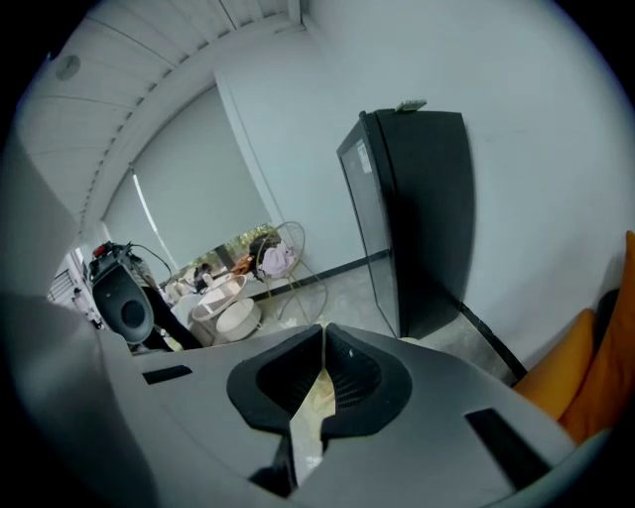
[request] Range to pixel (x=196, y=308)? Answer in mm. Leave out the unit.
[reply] 1085
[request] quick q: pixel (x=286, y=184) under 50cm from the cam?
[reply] no
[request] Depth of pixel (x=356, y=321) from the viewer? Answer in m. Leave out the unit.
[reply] 0.988
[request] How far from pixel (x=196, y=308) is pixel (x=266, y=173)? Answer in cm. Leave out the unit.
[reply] 137.0
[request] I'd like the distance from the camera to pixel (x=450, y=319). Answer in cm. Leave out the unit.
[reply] 68.4
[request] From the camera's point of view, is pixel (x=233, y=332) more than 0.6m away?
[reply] yes
